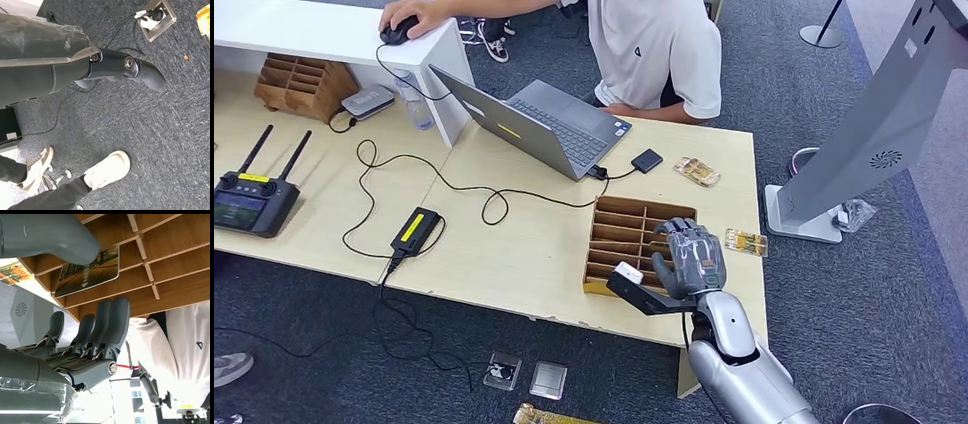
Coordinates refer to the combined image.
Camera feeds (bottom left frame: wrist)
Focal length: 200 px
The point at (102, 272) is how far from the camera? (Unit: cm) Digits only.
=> 12.6
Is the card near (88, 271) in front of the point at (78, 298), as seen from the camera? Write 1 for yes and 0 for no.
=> 1
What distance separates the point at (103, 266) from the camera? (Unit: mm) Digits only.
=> 130
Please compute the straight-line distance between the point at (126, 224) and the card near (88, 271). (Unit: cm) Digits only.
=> 4.2
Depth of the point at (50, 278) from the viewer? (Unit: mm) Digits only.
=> 172
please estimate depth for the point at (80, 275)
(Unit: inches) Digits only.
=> 5.3
